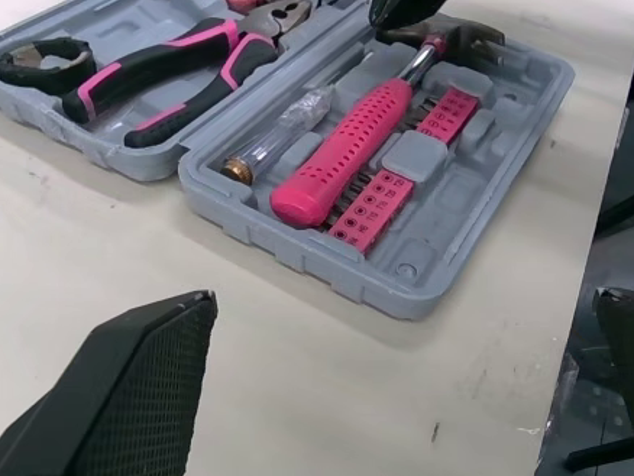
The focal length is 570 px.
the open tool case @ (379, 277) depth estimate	20cm
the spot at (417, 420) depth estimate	18cm
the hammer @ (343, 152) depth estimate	24cm
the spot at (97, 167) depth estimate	26cm
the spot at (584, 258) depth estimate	24cm
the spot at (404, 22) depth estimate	25cm
